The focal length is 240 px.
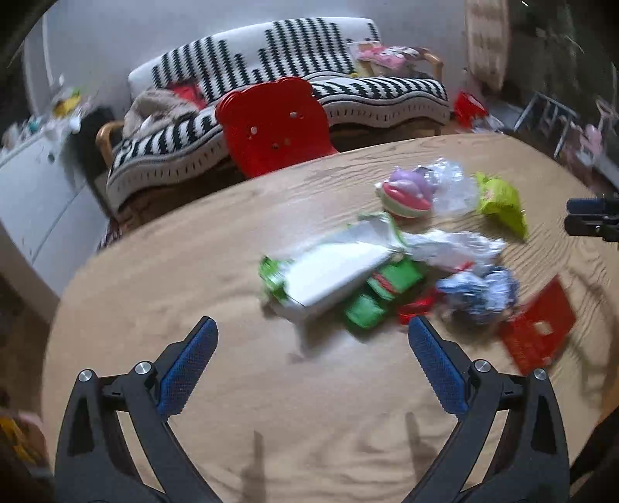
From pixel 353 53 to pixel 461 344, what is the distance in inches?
61.21

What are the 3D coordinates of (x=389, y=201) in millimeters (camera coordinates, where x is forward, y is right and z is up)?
(240, 84, 53)

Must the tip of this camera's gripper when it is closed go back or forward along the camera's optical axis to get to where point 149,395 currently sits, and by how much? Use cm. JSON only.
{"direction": "back", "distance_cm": 7.9}

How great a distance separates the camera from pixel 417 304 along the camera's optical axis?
0.171 meters

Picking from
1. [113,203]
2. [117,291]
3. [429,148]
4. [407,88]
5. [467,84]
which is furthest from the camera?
[467,84]

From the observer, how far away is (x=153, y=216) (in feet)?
2.894

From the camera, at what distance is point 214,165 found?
795mm

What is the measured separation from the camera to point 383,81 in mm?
836

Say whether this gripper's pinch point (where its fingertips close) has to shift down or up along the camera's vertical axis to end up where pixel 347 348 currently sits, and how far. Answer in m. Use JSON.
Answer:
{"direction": "down", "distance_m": 0.038}

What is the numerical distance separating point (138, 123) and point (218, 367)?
1239mm

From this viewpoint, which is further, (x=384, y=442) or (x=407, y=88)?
(x=407, y=88)

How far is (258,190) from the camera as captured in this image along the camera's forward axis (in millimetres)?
337

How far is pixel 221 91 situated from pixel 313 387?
53.42 inches

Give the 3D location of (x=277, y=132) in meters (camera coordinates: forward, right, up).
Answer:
(0.612, -0.094, 0.336)

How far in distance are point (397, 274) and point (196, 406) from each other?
190mm

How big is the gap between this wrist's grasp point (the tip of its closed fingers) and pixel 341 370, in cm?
6.1

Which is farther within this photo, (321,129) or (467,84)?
(467,84)

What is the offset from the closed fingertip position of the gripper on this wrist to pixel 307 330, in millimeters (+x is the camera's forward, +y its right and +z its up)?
(51, -2, -28)

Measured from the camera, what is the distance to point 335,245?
19.5 cm

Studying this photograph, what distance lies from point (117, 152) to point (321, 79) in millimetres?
1088

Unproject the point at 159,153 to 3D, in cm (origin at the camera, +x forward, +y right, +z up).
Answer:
(69.6, -55.6, 36.3)

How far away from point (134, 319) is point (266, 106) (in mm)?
596

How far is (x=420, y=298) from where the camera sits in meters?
0.176

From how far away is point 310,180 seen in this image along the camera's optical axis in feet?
1.097

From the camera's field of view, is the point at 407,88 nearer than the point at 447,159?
No

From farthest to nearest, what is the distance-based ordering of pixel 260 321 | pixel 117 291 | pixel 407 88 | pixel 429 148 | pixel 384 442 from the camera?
pixel 407 88 → pixel 429 148 → pixel 117 291 → pixel 260 321 → pixel 384 442

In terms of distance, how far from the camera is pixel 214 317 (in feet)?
0.655
